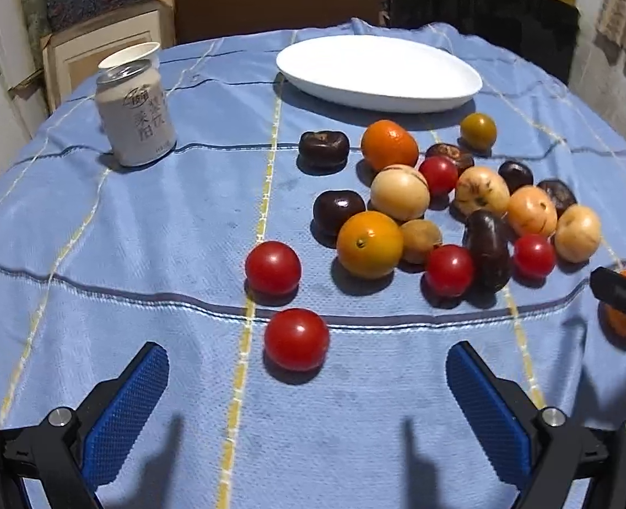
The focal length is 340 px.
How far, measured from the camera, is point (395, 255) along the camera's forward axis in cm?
17.9

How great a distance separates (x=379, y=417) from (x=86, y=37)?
5.234 ft

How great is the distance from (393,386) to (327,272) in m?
0.08

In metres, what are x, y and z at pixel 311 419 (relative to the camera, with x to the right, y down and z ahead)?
(0.000, 0.077, 0.144)

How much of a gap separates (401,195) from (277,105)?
206 mm

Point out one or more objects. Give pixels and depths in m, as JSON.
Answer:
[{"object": "red tomato", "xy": [296, 339], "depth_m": 0.147}, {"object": "fruit-covered blue tablecloth", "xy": [145, 247], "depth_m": 0.214}, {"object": "white plate", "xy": [454, 75], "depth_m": 0.386}, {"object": "drink can", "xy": [135, 114], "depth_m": 0.240}]

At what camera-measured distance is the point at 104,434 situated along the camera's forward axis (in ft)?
0.20

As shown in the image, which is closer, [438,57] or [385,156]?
[385,156]

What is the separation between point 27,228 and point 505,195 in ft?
1.29

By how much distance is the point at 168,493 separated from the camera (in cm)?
11.6

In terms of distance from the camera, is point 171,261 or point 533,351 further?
point 171,261

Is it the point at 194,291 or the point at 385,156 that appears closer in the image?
the point at 194,291

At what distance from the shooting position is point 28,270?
0.647 feet

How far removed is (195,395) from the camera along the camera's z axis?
15.0cm

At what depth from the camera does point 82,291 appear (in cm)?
18.8

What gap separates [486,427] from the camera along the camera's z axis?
0.08 meters

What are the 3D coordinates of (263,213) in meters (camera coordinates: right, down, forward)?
(-0.035, -0.029, 0.235)

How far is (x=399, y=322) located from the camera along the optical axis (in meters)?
0.18
